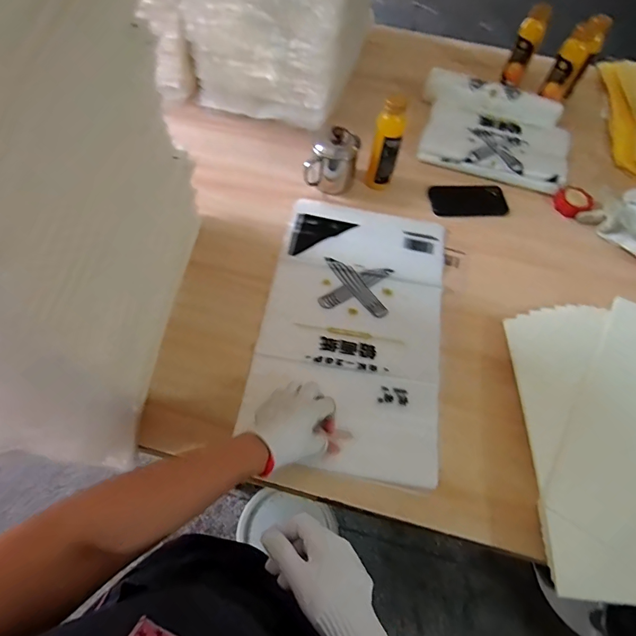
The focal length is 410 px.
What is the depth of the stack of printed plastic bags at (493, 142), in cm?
86.3
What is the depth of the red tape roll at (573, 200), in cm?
82.6
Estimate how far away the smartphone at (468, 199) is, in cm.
81.9
